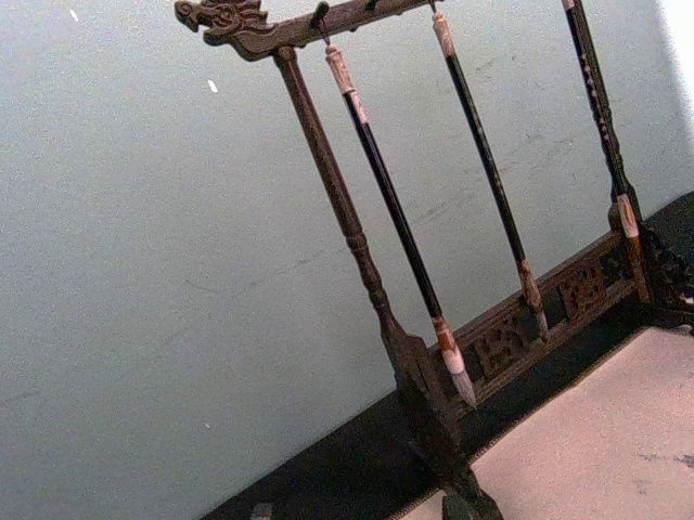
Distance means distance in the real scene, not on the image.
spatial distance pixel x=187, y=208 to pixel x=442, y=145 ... 10.1 inches
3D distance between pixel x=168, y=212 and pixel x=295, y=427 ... 9.8 inches
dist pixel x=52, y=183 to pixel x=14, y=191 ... 1.0 inches
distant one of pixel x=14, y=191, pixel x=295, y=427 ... pixel x=295, y=427
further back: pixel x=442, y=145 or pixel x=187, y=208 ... pixel x=442, y=145
